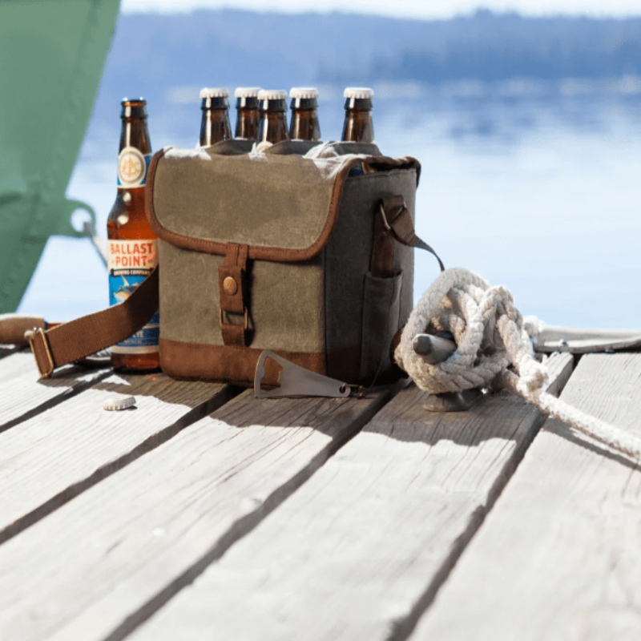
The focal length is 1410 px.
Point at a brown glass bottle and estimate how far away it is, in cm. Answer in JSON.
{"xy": [133, 237], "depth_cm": 119.2}
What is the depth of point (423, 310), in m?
1.051
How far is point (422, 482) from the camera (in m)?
0.918
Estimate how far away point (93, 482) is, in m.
0.940
